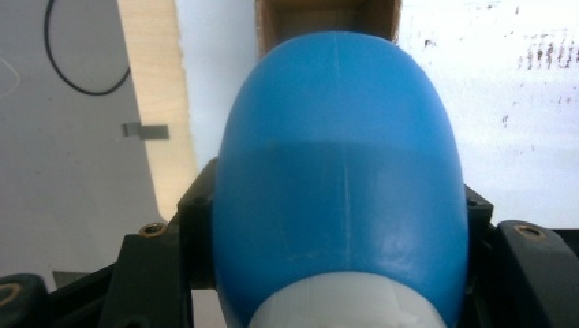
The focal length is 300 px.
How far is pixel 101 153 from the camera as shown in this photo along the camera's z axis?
1.12 metres

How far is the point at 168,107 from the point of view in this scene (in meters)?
0.41

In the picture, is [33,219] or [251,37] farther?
[33,219]

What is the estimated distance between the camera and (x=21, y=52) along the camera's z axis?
1012 mm

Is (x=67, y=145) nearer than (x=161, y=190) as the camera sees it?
No

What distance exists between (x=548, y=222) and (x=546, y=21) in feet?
0.89

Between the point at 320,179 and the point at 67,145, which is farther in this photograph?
the point at 67,145

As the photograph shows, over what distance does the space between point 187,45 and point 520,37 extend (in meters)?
0.40

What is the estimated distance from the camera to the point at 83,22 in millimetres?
966

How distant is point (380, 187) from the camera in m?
0.06

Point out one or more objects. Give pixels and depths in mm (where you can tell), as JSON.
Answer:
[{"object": "bottle", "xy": [342, 170], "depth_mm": 64}, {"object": "white cap", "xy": [342, 309]}]

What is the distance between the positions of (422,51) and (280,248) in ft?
1.22

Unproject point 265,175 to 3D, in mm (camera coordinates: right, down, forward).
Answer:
(-5, 3, 67)

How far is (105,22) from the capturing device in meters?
0.96

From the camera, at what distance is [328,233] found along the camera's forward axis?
0.06 meters

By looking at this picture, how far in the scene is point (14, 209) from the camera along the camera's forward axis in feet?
4.05

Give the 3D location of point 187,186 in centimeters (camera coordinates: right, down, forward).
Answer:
(-15.6, 3.4, 45.2)

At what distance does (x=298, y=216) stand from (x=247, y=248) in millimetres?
14
